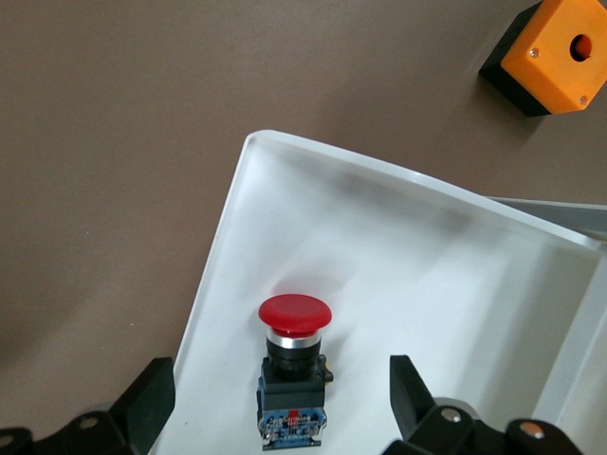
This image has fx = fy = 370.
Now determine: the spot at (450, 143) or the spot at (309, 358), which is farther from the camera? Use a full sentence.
In this photo, of the spot at (450, 143) and the spot at (309, 358), the more distant one is the spot at (450, 143).
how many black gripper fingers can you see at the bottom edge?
There are two black gripper fingers.
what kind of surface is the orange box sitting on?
A plain brown surface
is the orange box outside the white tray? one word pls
Yes
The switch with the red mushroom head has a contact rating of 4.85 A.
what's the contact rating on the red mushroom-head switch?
4.85 A
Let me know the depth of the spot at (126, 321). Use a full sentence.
Measured from the camera, the spot at (126, 321) is 0.348 metres away.
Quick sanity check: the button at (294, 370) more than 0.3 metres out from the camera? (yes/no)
No.
